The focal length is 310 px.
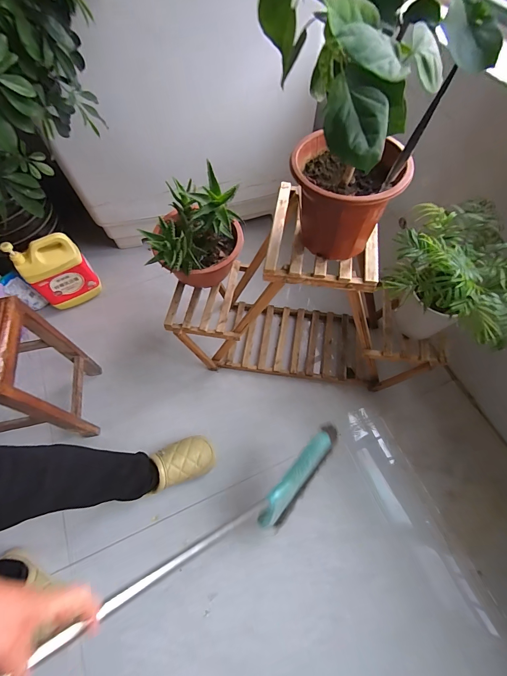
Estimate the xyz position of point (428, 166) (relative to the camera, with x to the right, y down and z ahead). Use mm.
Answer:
(515, -506, 922)

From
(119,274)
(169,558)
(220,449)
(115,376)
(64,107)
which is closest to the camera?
(64,107)

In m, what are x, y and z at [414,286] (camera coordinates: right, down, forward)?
(0.316, -0.102, 0.613)

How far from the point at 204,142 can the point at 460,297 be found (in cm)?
89.5

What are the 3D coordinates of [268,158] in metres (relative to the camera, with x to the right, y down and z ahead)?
(0.051, -0.613, 1.069)

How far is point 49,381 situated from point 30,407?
41.4cm

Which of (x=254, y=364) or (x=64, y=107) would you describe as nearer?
(x=64, y=107)

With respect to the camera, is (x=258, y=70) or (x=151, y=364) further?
(x=151, y=364)

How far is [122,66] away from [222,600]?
4.583 feet

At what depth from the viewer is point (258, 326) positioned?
111.9cm

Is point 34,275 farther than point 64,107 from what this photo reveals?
Yes

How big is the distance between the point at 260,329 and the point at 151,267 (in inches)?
19.93

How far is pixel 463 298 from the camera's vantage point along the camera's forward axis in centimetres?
57.6

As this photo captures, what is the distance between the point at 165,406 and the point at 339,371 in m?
0.59

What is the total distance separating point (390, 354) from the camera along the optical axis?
2.633ft

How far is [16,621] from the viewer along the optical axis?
28.7 cm

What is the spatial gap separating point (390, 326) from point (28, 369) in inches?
44.64

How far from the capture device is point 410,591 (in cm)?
76.0

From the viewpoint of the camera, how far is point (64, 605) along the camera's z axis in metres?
0.32

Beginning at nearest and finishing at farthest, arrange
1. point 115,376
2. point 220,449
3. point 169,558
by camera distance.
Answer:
point 169,558 → point 220,449 → point 115,376

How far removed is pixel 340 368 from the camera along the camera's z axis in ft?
3.41

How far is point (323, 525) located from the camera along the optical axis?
2.767 feet

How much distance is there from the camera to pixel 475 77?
0.76m
